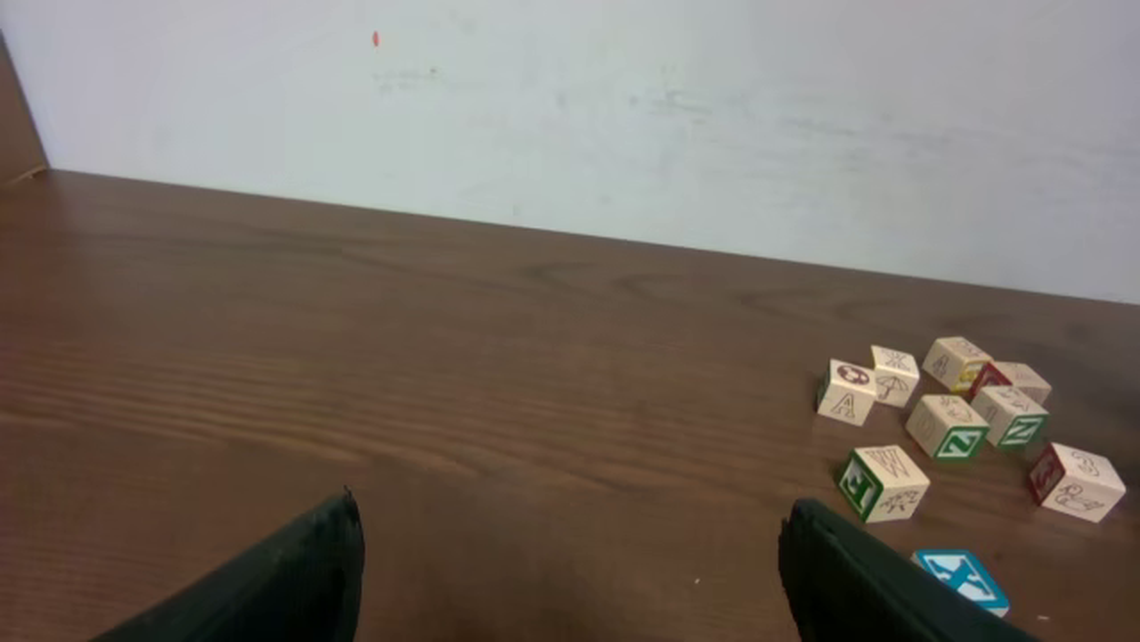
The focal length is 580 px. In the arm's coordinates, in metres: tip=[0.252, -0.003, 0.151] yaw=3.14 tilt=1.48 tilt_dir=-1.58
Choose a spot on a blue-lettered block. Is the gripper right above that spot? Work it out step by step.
Blue-lettered block: at (955, 567)
Where the gripper would land: below the picture
Error right in the picture ~ 0.195 m
Error up in the picture ~ 0.104 m
Picture right, in the arm's axes = (cos(yaw), sin(yaw)) = (cos(3.14), sin(3.14)) = (-1.000, 0.002)
Picture up, in the arm's axes = (-sin(yaw), cos(yaw)) = (-0.002, -1.000)
Move = error right * picture right + error up * picture up = 0.195 * (-1.000, 0.002) + 0.104 * (-0.002, -1.000) = (-0.195, -0.104) m
Target = tip + move = (0.252, -0.003) + (-0.195, -0.104) = (0.057, -0.107) m
Length of the move = sqrt((-0.195)**2 + (-0.104)**2) = 0.221 m
Lined up (within 0.02 m)? 0.221 >= 0.02, so no
